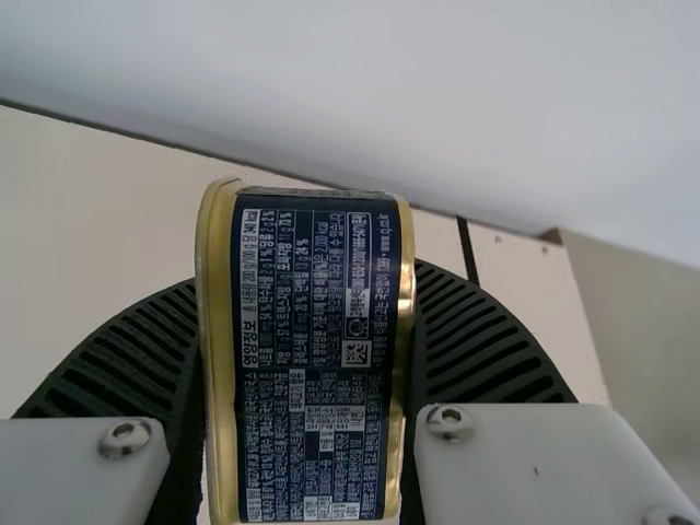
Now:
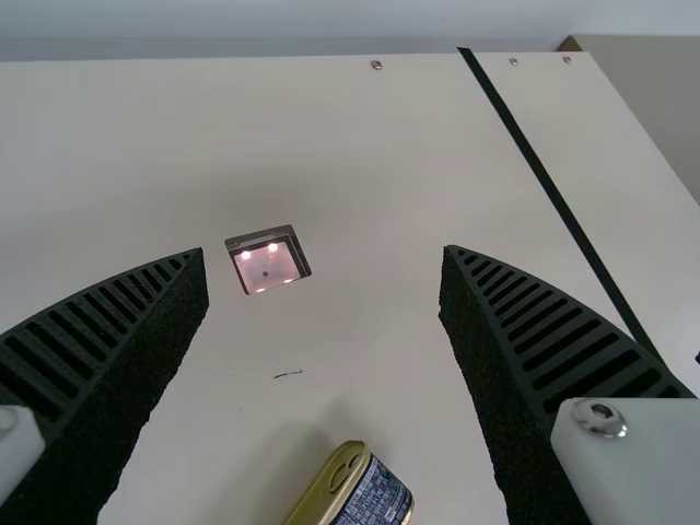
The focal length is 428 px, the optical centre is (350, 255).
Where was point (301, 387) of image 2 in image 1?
hidden
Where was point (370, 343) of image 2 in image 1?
hidden
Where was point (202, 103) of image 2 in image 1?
hidden
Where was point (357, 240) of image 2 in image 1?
hidden
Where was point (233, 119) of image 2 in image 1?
hidden
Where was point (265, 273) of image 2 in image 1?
hidden
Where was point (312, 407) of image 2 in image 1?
hidden
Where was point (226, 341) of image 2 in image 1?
hidden
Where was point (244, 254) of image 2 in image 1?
hidden
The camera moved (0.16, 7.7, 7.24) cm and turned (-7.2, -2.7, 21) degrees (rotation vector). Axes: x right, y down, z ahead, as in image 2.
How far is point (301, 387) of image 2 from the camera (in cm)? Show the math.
Same point in image 1: hidden, so can't triangulate
Depth ≈ 33.1 cm
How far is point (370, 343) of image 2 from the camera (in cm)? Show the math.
Same point in image 1: hidden, so can't triangulate
Depth ≈ 36.7 cm
